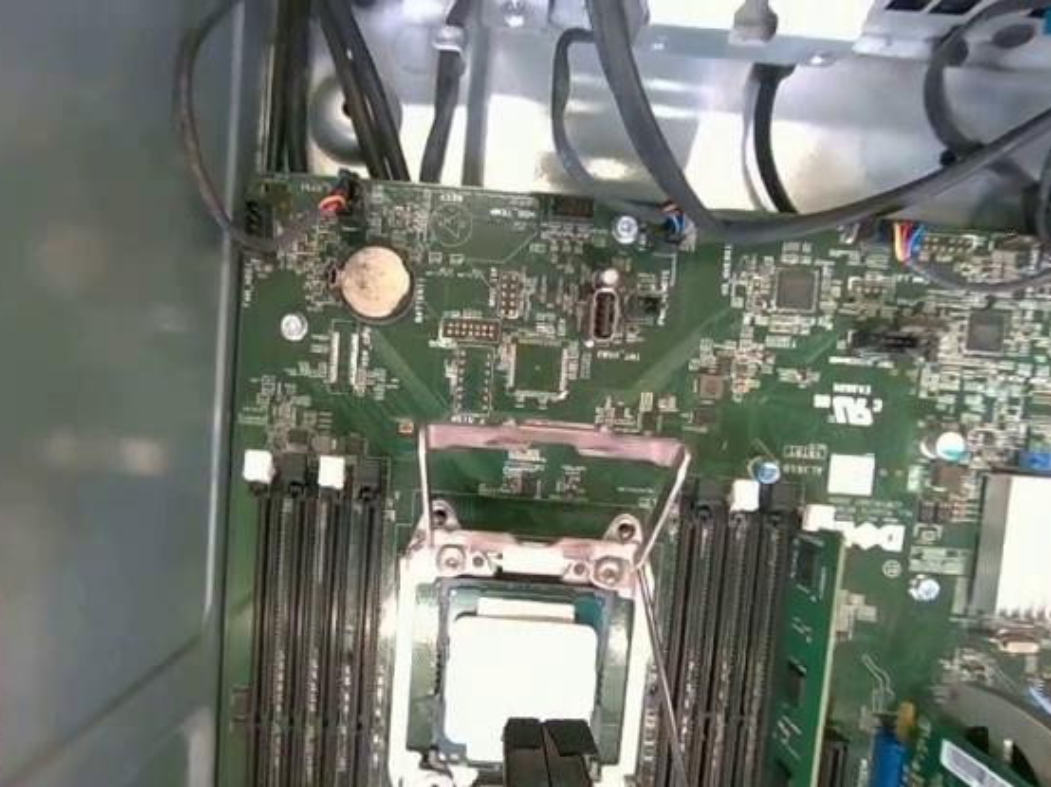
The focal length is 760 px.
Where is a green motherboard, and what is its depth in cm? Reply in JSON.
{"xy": [847, 391], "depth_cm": 22.6}
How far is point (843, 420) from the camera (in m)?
0.227
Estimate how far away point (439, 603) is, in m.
0.227
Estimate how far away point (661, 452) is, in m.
0.223
